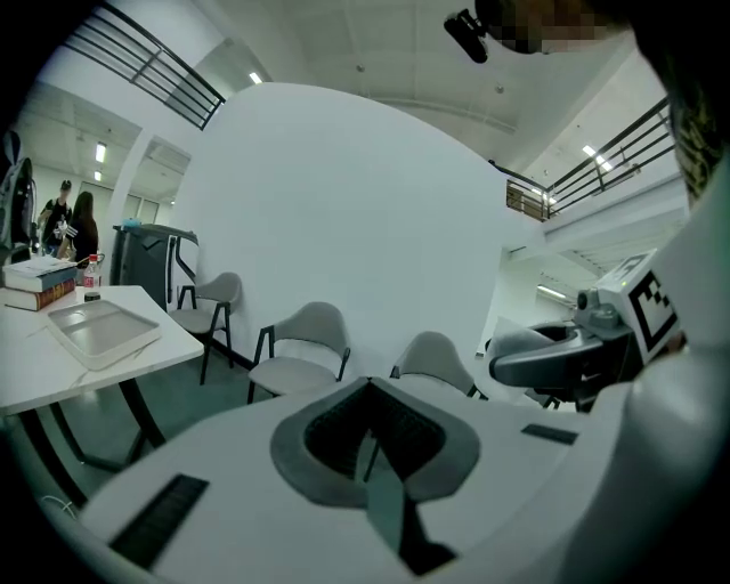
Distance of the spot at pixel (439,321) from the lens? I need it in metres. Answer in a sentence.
Looking through the camera, the spot at pixel (439,321) is about 1.017 m away.
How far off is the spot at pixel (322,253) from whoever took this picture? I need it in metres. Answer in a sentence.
The spot at pixel (322,253) is at a depth of 1.135 m.
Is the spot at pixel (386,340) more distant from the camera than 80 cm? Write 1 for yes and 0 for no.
1
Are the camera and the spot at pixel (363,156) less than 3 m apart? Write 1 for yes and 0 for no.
1
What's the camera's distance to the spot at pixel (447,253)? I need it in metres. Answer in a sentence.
The range from the camera to the spot at pixel (447,253) is 1.007 m.
